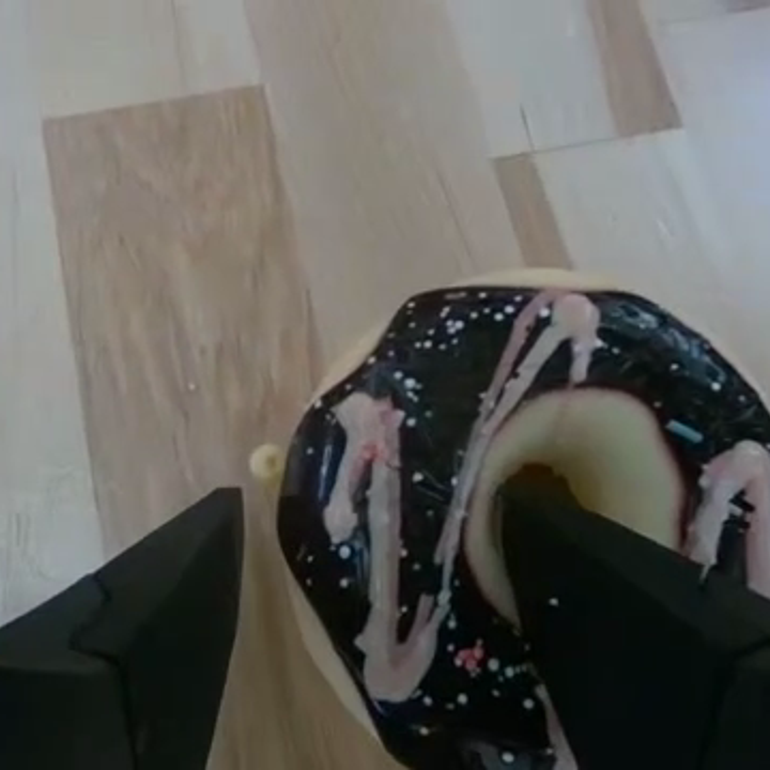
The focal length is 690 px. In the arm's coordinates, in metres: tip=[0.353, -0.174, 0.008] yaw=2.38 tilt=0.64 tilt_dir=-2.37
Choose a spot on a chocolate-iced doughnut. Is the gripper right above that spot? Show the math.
Chocolate-iced doughnut: pixel (422, 495)
Where the gripper would land: (383, 512)
Error right in the picture ≈ 0.004 m
Error up in the picture ≈ 0.001 m
Picture right, in the arm's axes = (cos(yaw), sin(yaw)) = (cos(2.38), sin(2.38)) = (-0.724, 0.690)
Picture up, in the arm's axes = (-sin(yaw), cos(yaw)) = (-0.690, -0.724)
Move = error right * picture right + error up * picture up = 0.004 * (-0.724, 0.690) + 0.001 * (-0.690, -0.724) = (-0.004, 0.002) m
Target = tip + move = (0.353, -0.174) + (-0.004, 0.002) = (0.349, -0.172) m
Distance to move = sqrt((-0.004)^2 + 0.002^2) = 0.004 m
Lined up (within 0.02 m)? 0.004 < 0.02, so yes
